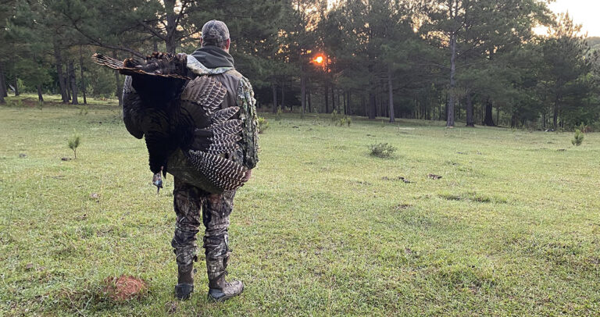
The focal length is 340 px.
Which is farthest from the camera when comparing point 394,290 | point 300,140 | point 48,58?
point 48,58

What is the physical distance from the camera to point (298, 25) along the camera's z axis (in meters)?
25.1

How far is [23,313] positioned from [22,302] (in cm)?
14

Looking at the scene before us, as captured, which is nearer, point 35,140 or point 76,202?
point 76,202

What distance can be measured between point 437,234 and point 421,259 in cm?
64

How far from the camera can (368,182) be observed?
554 centimetres

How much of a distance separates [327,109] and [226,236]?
3574cm

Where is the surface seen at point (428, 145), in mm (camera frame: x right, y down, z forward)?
(4188, -420, 11102)

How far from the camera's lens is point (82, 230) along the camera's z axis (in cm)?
330

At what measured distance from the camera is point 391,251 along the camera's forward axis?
3.06 metres

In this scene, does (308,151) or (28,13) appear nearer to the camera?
(308,151)

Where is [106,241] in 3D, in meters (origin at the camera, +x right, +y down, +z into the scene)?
(-1.77, 0.76, 3.11)

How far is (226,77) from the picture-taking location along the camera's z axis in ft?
6.45

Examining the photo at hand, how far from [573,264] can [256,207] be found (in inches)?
123

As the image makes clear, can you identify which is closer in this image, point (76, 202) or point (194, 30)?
point (76, 202)

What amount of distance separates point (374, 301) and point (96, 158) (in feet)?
21.6

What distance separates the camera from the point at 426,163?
24.2 feet

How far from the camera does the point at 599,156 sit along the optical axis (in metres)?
8.65

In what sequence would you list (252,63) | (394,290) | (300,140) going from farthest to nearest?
(252,63) → (300,140) → (394,290)

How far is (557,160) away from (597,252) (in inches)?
253

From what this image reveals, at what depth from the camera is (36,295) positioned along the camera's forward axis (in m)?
2.28

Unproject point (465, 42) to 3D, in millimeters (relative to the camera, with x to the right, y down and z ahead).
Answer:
(10852, -7620, 22375)

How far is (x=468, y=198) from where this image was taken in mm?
4676
